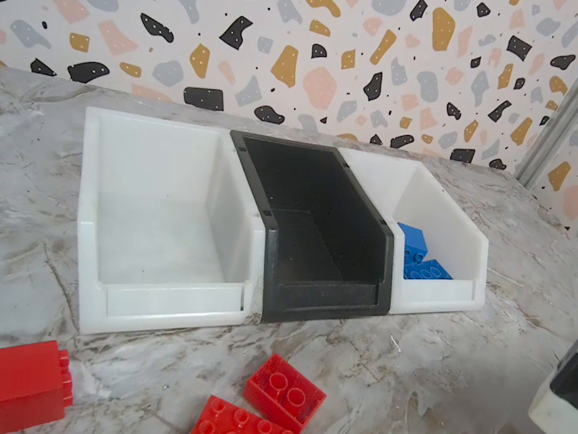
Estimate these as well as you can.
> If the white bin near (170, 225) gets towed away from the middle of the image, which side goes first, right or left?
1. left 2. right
1. left
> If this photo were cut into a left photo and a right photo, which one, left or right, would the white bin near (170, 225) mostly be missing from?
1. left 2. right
2. right
